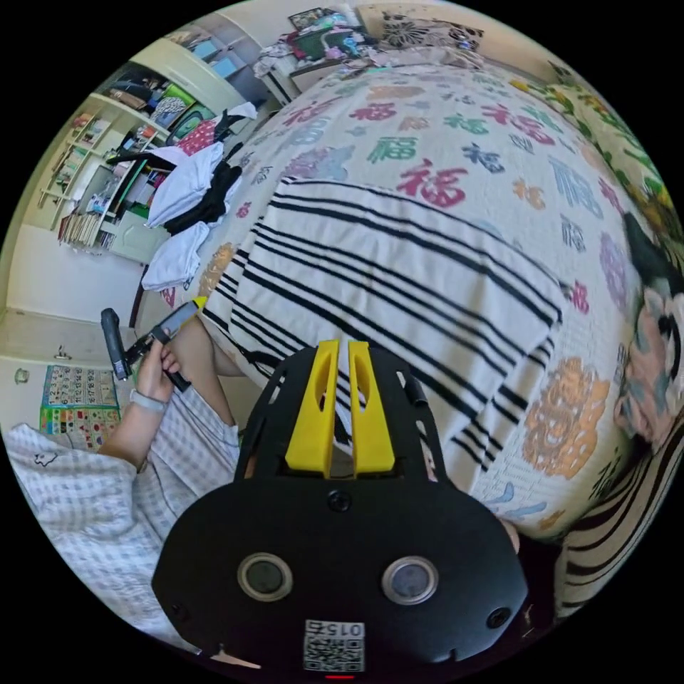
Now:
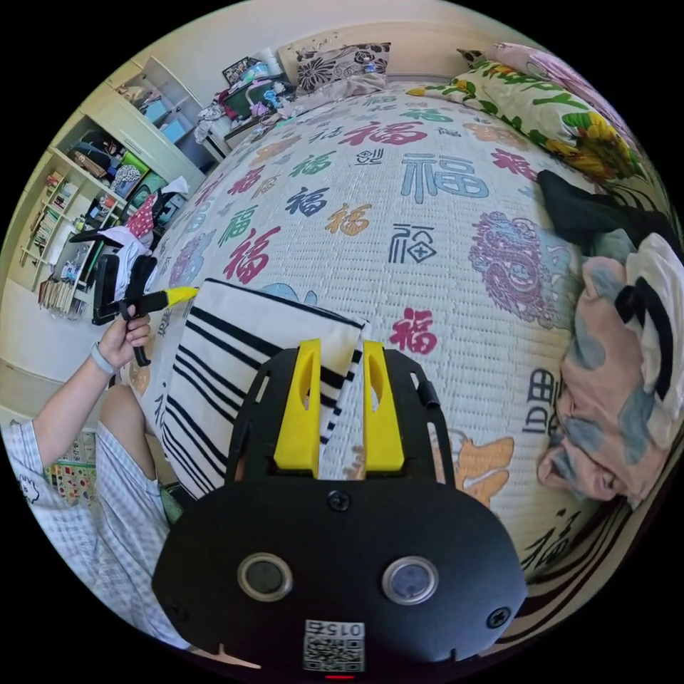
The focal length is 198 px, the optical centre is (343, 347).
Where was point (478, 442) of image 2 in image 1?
[599, 377]
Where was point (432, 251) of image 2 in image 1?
[583, 245]
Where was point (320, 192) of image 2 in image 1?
[493, 155]
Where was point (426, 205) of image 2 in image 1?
[574, 209]
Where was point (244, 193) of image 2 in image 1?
[380, 122]
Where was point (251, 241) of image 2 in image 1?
[431, 170]
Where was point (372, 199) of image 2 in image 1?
[540, 185]
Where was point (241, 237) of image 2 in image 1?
[410, 162]
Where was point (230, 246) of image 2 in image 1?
[393, 166]
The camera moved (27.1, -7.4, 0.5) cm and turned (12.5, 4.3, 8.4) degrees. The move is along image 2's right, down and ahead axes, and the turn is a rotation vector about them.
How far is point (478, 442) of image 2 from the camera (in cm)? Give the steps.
Match in image 1: (599, 377)
Lens distortion: too large to triangulate
Depth by eye ≈ 16.2 cm
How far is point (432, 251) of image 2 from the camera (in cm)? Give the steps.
Match in image 1: (583, 245)
Lens distortion: too large to triangulate
Depth by eye ≈ 22.1 cm
